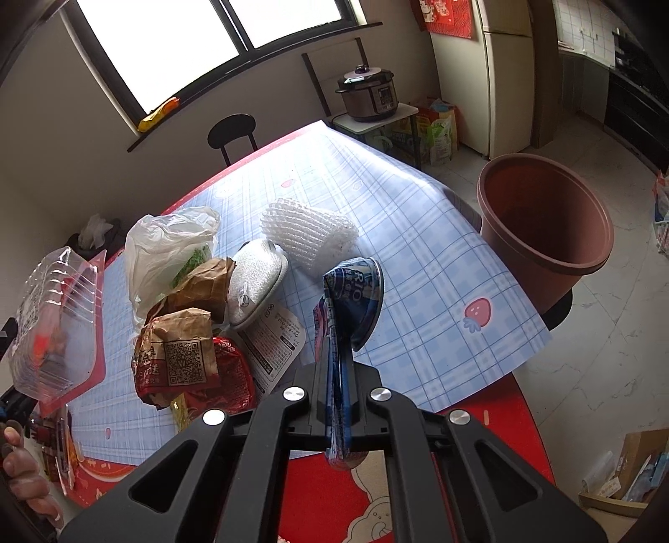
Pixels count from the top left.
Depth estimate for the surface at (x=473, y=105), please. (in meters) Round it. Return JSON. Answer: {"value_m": 1.09}
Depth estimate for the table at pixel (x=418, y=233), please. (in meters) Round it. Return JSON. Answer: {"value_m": 0.26}
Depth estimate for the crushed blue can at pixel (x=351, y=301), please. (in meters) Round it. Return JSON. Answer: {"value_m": 0.11}
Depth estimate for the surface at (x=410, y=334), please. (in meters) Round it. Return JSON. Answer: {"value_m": 0.23}
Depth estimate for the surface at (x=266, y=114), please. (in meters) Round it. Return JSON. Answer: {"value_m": 1.16}
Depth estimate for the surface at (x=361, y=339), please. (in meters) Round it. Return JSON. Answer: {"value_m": 0.11}
